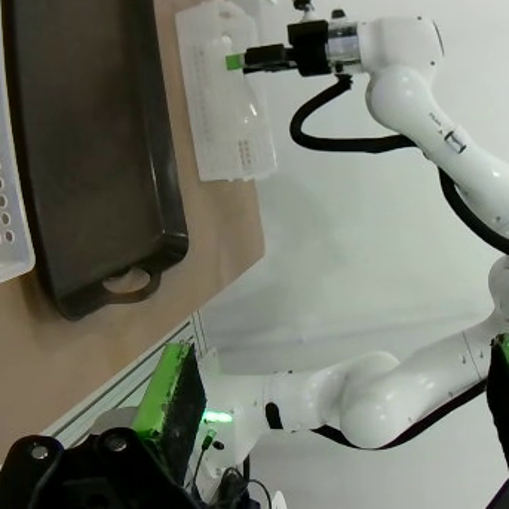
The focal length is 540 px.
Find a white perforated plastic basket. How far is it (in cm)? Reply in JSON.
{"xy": [233, 143], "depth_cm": 80.4}
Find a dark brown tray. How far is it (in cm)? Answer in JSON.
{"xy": [85, 71], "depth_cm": 52.2}
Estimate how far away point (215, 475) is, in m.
0.98
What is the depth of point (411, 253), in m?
1.84
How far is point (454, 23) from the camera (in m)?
1.62
